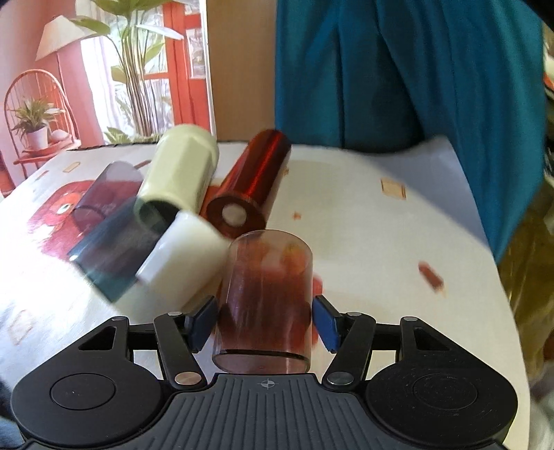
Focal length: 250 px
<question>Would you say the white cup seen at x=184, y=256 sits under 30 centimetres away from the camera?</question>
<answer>yes</answer>
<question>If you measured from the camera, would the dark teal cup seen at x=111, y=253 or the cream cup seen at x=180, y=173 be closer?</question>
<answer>the dark teal cup</answer>
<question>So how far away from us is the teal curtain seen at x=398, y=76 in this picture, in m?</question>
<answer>0.271 metres</answer>
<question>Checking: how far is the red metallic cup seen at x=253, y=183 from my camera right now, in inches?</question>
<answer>9.9 inches</answer>
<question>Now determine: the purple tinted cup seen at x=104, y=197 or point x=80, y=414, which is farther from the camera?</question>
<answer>the purple tinted cup seen at x=104, y=197</answer>
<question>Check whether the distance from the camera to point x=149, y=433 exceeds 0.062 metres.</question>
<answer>no</answer>
